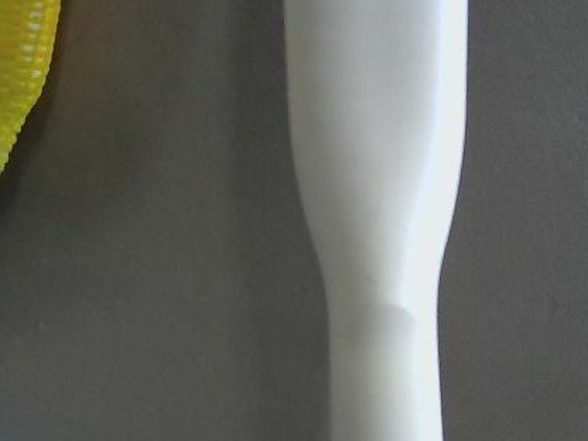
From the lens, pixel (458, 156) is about 0.132 m away.
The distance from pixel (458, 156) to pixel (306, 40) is 0.039 m.
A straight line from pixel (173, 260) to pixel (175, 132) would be 0.050 m long.
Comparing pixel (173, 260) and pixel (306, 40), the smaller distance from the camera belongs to pixel (306, 40).
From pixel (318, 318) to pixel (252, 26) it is 0.112 m.
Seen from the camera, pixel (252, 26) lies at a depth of 0.236 m.
